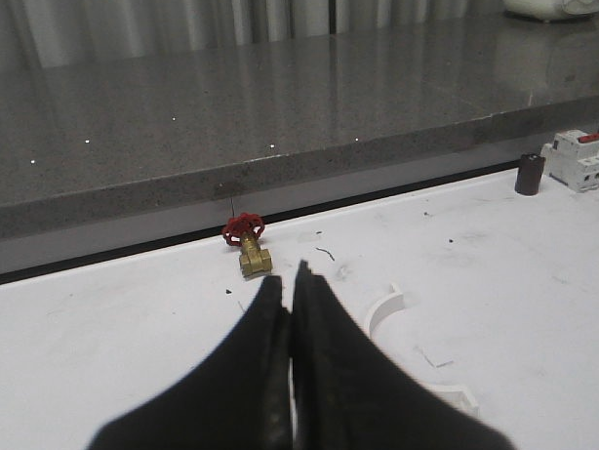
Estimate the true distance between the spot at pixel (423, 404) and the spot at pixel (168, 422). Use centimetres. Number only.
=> 3.5
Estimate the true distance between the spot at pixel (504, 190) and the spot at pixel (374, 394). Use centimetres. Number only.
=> 67.0
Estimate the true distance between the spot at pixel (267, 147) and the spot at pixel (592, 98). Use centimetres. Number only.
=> 48.6
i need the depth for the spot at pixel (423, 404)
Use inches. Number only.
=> 2.7
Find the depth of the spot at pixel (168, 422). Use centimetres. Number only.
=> 6.2
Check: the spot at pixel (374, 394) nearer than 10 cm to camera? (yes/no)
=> yes
